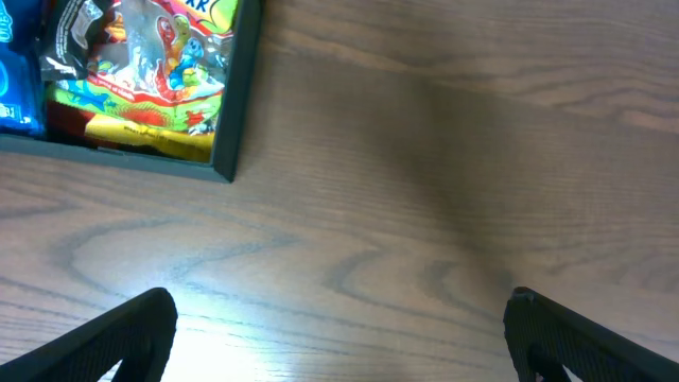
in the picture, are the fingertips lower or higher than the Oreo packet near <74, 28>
lower
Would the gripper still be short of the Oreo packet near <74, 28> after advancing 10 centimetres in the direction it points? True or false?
true
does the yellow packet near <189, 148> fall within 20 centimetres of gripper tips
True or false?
false
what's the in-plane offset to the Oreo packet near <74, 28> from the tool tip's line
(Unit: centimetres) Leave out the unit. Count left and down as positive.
(19.6, -7.5)
